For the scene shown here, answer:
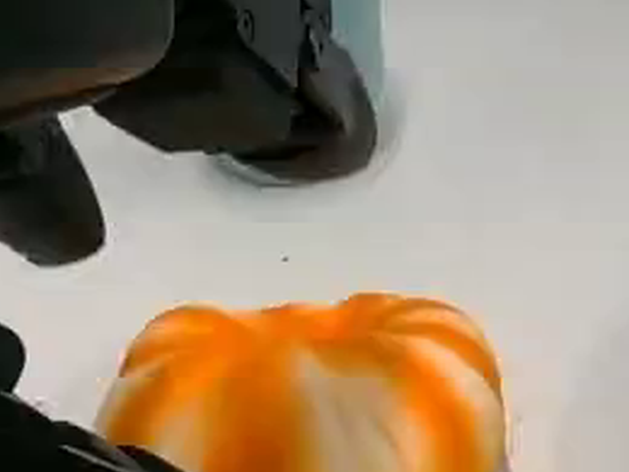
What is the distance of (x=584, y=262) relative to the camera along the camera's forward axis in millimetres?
314

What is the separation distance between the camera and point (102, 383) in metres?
0.290

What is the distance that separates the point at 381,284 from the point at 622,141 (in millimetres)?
113

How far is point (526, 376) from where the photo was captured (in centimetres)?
27.7

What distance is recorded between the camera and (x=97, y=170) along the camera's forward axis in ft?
1.280

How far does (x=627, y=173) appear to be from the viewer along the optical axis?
1.145 ft

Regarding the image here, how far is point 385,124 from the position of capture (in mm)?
393

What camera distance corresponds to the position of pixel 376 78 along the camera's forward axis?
368 mm

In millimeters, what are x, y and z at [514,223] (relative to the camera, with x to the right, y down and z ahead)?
(66, -4, 333)

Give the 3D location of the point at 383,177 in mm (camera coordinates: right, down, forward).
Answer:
(24, -21, 364)

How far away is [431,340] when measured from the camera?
0.781ft

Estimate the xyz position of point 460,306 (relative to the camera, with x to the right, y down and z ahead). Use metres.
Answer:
(0.044, 0.022, 0.303)

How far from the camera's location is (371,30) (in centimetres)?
34.7
